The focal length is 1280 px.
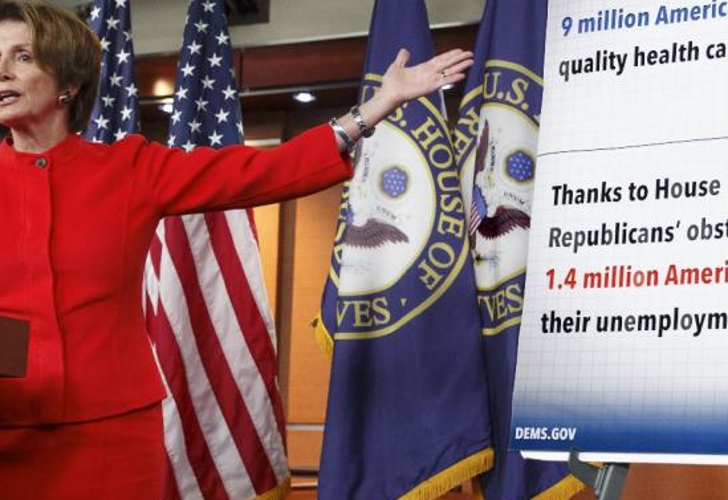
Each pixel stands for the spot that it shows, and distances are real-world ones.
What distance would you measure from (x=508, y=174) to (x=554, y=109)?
698mm

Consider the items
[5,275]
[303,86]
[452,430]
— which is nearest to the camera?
[5,275]

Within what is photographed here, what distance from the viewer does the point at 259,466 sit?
11.1ft

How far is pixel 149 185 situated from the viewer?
2249 millimetres

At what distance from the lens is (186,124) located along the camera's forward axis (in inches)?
138

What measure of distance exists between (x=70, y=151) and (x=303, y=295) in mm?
2760

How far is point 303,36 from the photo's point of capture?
5.26 metres

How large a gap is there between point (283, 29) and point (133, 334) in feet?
10.9

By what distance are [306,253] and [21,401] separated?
2.95 metres

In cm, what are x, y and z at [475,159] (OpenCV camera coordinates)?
(27, -22, 310)

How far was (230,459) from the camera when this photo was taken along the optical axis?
11.1 feet

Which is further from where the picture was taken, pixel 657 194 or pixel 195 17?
pixel 195 17

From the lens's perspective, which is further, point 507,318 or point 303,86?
point 303,86

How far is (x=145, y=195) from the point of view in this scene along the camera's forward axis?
2238 mm

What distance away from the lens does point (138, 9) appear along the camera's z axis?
5.58 m

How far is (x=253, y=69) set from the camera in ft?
16.0

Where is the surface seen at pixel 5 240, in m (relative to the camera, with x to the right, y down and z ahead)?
(-0.58, -0.02, 2.12)

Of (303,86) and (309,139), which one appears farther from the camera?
(303,86)

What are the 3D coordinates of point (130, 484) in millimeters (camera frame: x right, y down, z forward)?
(-383, 385, 2138)

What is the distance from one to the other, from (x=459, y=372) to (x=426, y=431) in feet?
0.53

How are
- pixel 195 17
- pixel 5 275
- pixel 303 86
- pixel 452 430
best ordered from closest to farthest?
pixel 5 275, pixel 452 430, pixel 195 17, pixel 303 86

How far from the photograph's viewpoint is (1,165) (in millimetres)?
2197

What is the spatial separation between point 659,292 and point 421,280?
1.00 metres
